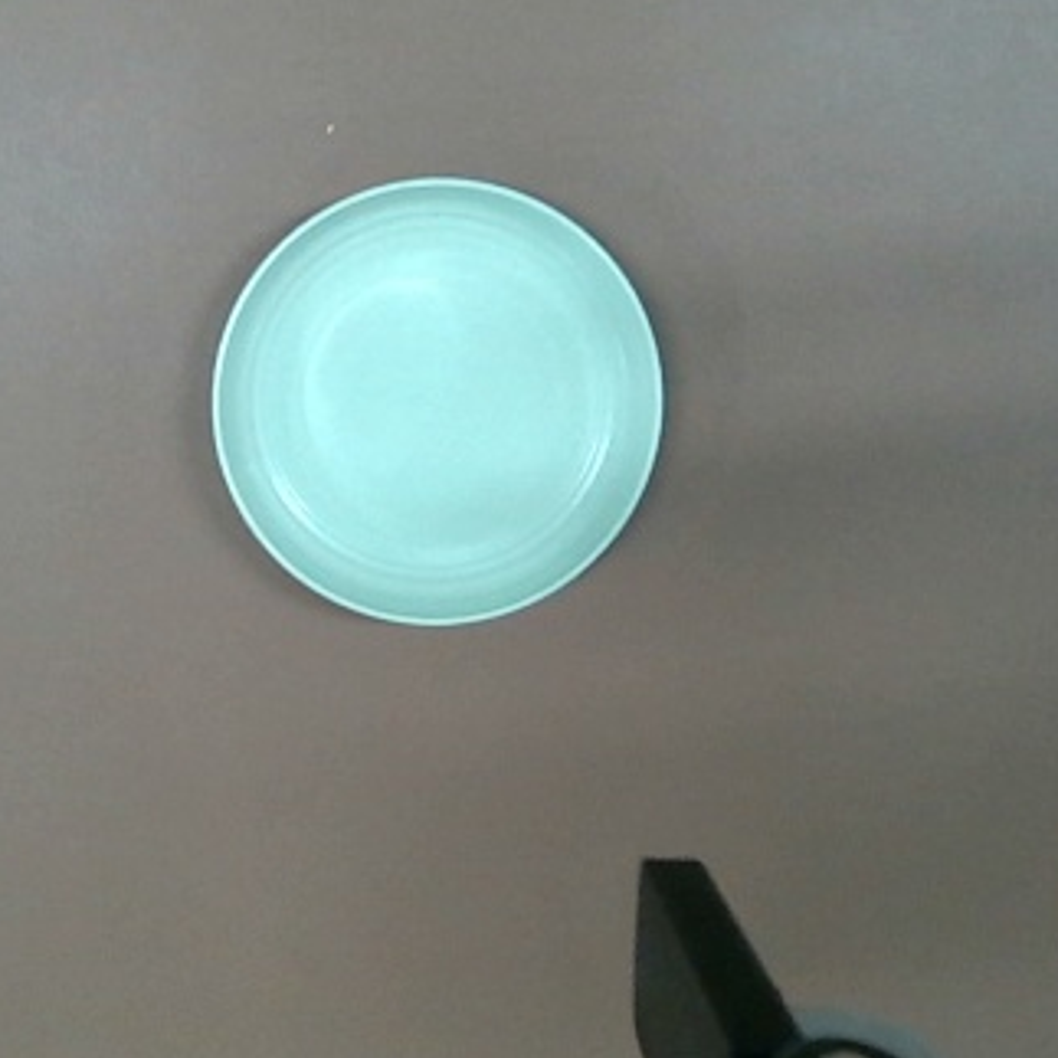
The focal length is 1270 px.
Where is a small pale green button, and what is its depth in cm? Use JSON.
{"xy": [440, 368], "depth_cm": 53.3}
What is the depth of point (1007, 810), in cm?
55.3
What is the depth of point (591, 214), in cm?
52.1
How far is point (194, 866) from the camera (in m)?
0.572
